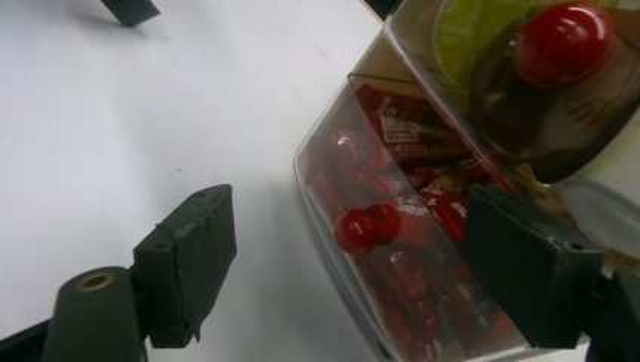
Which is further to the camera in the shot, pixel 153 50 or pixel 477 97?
pixel 153 50

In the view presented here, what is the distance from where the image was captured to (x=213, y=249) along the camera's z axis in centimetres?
8.1

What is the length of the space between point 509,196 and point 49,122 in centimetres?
18.7

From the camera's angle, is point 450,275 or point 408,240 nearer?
point 450,275

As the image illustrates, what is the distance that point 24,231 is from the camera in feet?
0.395

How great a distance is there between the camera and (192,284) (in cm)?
7.1

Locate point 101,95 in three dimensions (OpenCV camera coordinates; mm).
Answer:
(-115, -45, 172)

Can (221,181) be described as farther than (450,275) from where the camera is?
Yes

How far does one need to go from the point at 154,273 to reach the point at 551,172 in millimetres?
103

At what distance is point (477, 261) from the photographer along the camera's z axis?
0.086 metres

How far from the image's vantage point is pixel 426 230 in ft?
0.411

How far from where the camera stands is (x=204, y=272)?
0.250ft

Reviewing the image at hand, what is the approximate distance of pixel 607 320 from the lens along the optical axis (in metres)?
0.058

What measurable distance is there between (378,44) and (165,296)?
4.62 inches

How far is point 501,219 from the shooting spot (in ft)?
0.253

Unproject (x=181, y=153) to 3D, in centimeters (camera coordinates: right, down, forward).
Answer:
(-7.4, -1.5, 17.5)

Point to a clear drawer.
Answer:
(363, 249)

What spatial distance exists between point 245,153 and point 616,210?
0.168 metres
